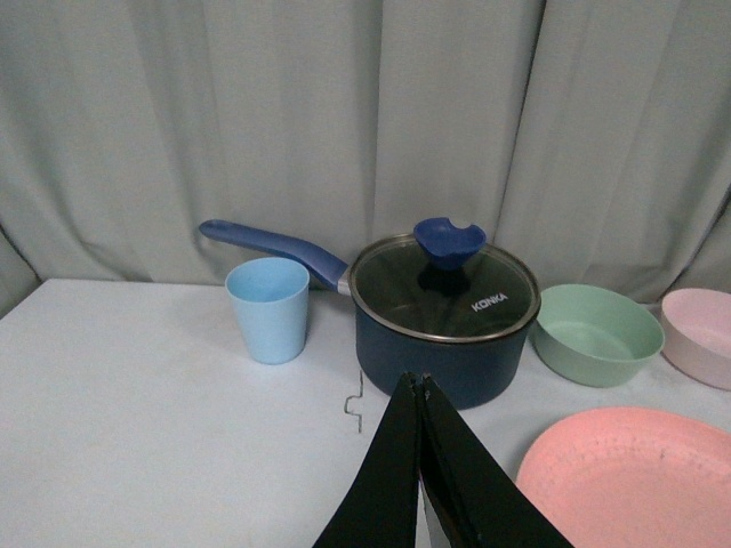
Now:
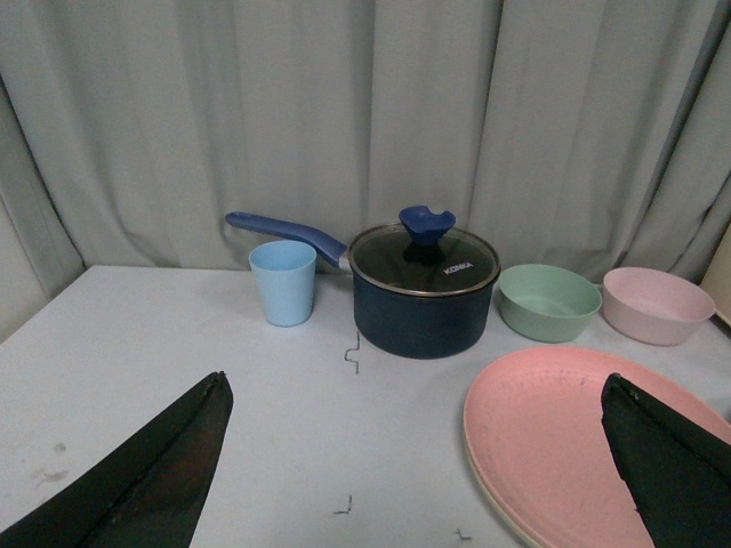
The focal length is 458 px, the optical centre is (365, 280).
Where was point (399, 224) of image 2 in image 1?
[412, 239]
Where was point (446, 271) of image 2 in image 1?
[474, 306]
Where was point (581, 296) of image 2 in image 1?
[637, 328]
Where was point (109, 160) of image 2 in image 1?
[53, 157]
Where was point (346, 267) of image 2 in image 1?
[347, 293]
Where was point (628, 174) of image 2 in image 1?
[701, 176]
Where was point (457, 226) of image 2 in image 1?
[485, 242]
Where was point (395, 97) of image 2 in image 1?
[410, 78]
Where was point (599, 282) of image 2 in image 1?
[651, 303]
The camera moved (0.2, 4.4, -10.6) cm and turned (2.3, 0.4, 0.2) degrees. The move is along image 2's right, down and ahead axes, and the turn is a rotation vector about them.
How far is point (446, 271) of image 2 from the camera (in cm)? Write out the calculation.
Match in image 1: (474, 306)
Lens distortion: small
With the camera's turn undone = (474, 306) rotated by (-2.3, -0.4, -0.2) degrees = (471, 324)
Shift in y = 324 - 271 = 53 px
Pixels from centre = 324 - 280 = 44 px
Depth = (focal length * move down - pixels from centre * move ahead) / shift = (458 * 4.4 - 44 * (-10.6)) / 53 = (2015.2 - (-466.4)) / 53 = 2481.6 / 53 = 46.8 cm
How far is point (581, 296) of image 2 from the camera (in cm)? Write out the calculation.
Match in image 1: (637, 328)
Lens distortion: small
With the camera's turn undone = (637, 328) rotated by (-2.3, -0.4, -0.2) degrees = (634, 345)
Shift in x = 634 - 581 = 53 px
Pixels from centre = 634 - 365 = 269 px
Depth = (focal length * move right - pixels from centre * move ahead) / shift = (458 * 0.2 - 269 * (-10.6)) / 53 = (91.6 - (-2851.4)) / 53 = 2943 / 53 = 55.5 cm
